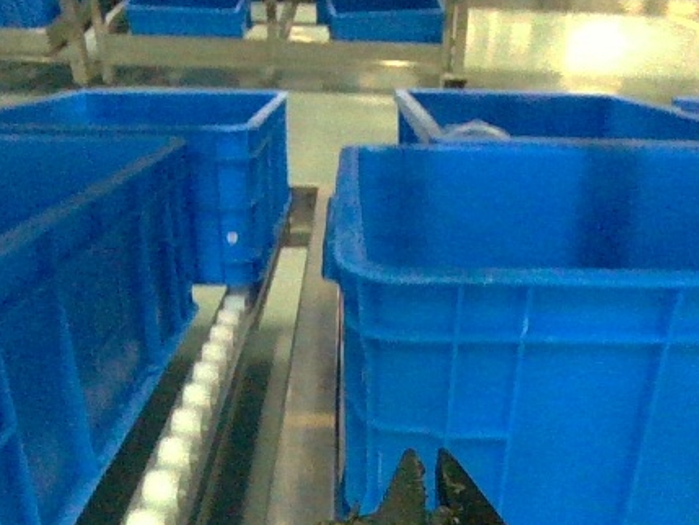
Using depth, how far is the spot at pixel (356, 186) from the box at (618, 364), in mm?
=> approx. 206 mm
Please tell me the depth of the spot at pixel (357, 468) as seen from the camera. (Unit: mm)
=> approx. 316 mm
Could you estimate how far the box at (618, 364) is from the camera, in mm?
=> approx. 275 mm
I'd like the distance from the camera to the spot at pixel (228, 369). (Unit: mm)
=> approx. 565 mm
Is the spot at pixel (356, 186) or is the spot at pixel (297, 222) the farther one from the camera?
=> the spot at pixel (297, 222)
Please report the distance between the lens and the spot at pixel (359, 359). (Unit: mm)
=> approx. 290 mm
